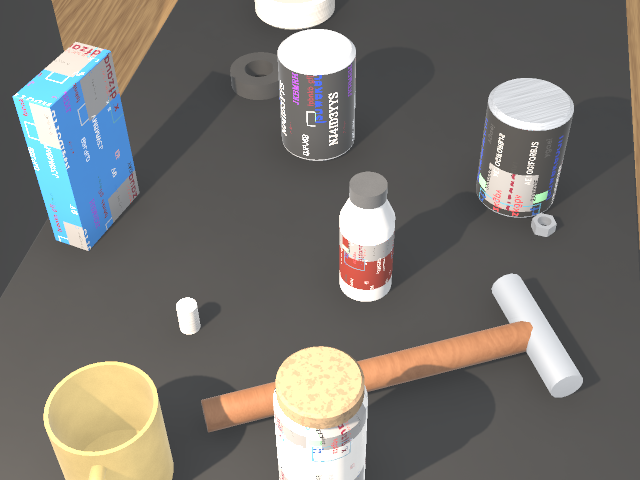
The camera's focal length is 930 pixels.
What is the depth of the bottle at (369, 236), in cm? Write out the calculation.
Actual size ~ 4.3 cm
Edge pixels: (340, 236), (393, 237)
Size in the image = sqrt((393 - 340)**2 + (237 - 236)**2) = 53 px
Distance = focal length * actual size / size in the image = 930 * 4.3 / 53 = 75.5 cm
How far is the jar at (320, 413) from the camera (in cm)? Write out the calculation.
Actual size ~ 5.8 cm
Edge pixels: (274, 413), (366, 413)
Size in the image = 366 - 274 = 92 px
Distance = focal length * actual size / size in the image = 930 * 5.8 / 92 = 58.6 cm
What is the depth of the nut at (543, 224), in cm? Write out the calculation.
Actual size ~ 2.2 cm
Edge pixels: (531, 222), (555, 227)
Size in the image = sqrt((555 - 531)**2 + (227 - 222)**2) = 25 px
Distance = focal length * actual size / size in the image = 930 * 2.2 / 25 = 81.8 cm
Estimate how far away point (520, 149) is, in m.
0.800
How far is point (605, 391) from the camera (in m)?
0.720
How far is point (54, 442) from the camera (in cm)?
59.7
